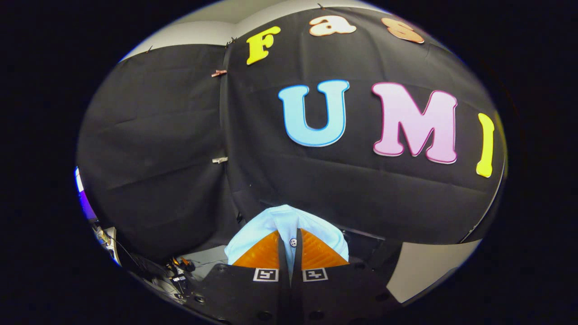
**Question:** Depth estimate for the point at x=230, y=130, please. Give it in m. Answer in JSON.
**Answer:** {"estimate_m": 0.905}

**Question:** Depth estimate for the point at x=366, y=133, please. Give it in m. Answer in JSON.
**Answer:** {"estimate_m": 0.484}

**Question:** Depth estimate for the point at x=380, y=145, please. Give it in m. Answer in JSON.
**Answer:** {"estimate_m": 0.467}

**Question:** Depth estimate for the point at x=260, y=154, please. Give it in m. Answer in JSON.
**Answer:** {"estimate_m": 0.823}

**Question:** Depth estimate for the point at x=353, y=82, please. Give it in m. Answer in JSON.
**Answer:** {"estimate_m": 0.432}

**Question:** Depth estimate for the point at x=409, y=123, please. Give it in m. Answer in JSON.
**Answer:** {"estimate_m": 0.371}

